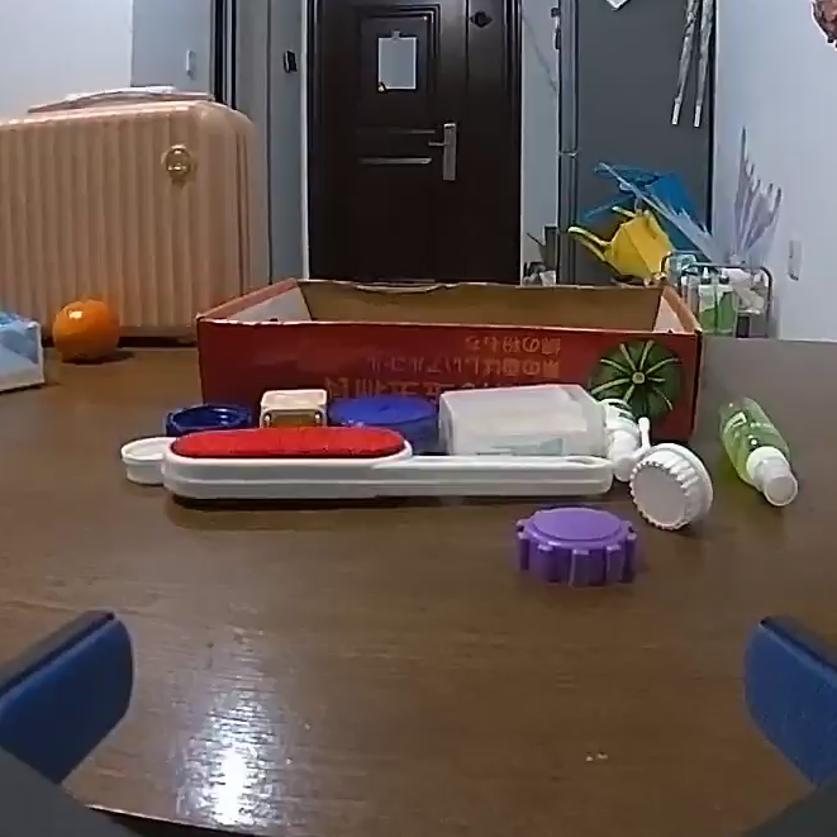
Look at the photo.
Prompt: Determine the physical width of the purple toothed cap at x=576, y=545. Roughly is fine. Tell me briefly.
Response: Just about 52 mm.

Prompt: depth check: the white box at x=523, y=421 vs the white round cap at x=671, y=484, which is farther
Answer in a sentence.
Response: The white box sits farther back.

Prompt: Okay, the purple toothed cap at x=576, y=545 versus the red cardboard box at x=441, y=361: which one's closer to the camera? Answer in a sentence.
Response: The closer one is the purple toothed cap.

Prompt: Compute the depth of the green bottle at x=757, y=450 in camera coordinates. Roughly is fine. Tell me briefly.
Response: Maybe 490 mm.

